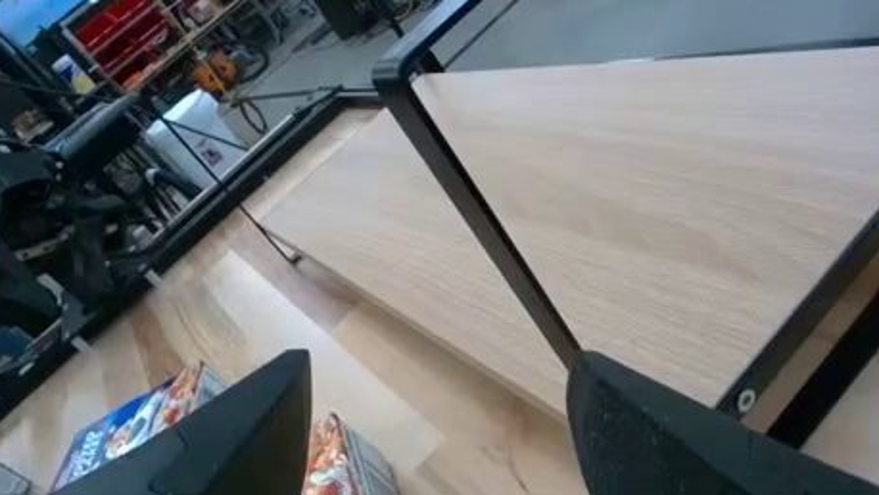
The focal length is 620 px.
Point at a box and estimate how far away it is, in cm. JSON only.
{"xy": [150, 413], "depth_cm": 37.8}
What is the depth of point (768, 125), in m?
0.242
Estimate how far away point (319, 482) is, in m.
0.248
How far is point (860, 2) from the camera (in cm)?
154.6
